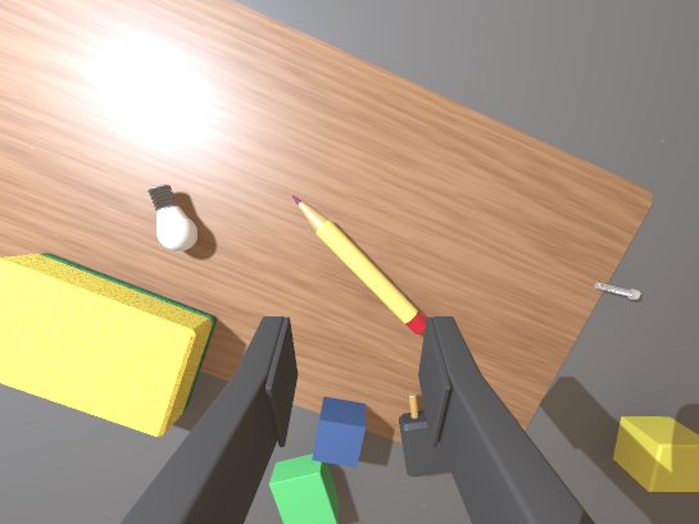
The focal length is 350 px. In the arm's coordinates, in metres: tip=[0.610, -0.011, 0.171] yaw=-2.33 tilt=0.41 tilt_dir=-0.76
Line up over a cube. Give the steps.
Cube: at (662, 454)
Where the gripper would land: (357, 282)
Error right in the picture ~ 0.176 m
Error up in the picture ~ -0.094 m
Picture right, in the arm's axes = (cos(yaw), sin(yaw)) = (cos(-2.33), sin(-2.33)) = (-0.688, -0.725)
Picture up, in the arm's axes = (-sin(yaw), cos(yaw)) = (0.725, -0.688)
Move = error right * picture right + error up * picture up = 0.176 * (-0.688, -0.725) + (-0.094) * (0.725, -0.688) = (-0.189, -0.063) m
New position = tip + move = (0.610, -0.011) + (-0.189, -0.063) = (0.421, -0.074) m
Distance to move = sqrt((-0.189)**2 + (-0.063)**2) = 0.199 m
Lined up to begin with (within 0.02 m)? 0.199 >= 0.02, so no
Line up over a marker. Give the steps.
Marker: at (364, 269)
Where the gripper would land: (357, 282)
Error right in the picture ~ 0.004 m
Error up in the picture ~ 0.009 m
Picture right, in the arm's axes = (cos(yaw), sin(yaw)) = (cos(-2.33), sin(-2.33)) = (-0.688, -0.725)
Picture up, in the arm's axes = (-sin(yaw), cos(yaw)) = (0.725, -0.688)
Move = error right * picture right + error up * picture up = 0.004 * (-0.688, -0.725) + 0.009 * (0.725, -0.688) = (0.004, -0.009) m
New position = tip + move = (0.610, -0.011) + (0.004, -0.009) = (0.614, -0.020) m
Distance to move = sqrt(0.004**2 + (-0.009)**2) = 0.010 m
Lined up to begin with (within 0.02 m)? 0.010 < 0.02, so yes
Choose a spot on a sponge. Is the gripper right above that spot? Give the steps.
Sponge: at (91, 341)
Where the gripper would land: (357, 282)
Error right in the picture ~ -0.140 m
Error up in the picture ~ -0.027 m
Picture right, in the arm's axes = (cos(yaw), sin(yaw)) = (cos(-2.33), sin(-2.33)) = (-0.688, -0.725)
Picture up, in the arm's axes = (-sin(yaw), cos(yaw)) = (0.725, -0.688)
Move = error right * picture right + error up * picture up = -0.140 * (-0.688, -0.725) + (-0.027) * (0.725, -0.688) = (0.077, 0.120) m
New position = tip + move = (0.610, -0.011) + (0.077, 0.120) = (0.687, 0.109) m
Distance to move = sqrt(0.077**2 + 0.120**2) = 0.143 m
Lined up (within 0.02 m)? 0.143 >= 0.02, so no
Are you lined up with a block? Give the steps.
Block: at (340, 432)
Where the gripper would land: (357, 282)
Error right in the picture ~ -0.009 m
Error up in the picture ~ -0.083 m
Picture right, in the arm's axes = (cos(yaw), sin(yaw)) = (cos(-2.33), sin(-2.33)) = (-0.688, -0.725)
Picture up, in the arm's axes = (-sin(yaw), cos(yaw)) = (0.725, -0.688)
Move = error right * picture right + error up * picture up = -0.009 * (-0.688, -0.725) + (-0.083) * (0.725, -0.688) = (-0.054, 0.064) m
New position = tip + move = (0.610, -0.011) + (-0.054, 0.064) = (0.556, 0.053) m
Distance to move = sqrt((-0.054)**2 + 0.064**2) = 0.084 m
Lined up (within 0.02 m)? 0.084 >= 0.02, so no
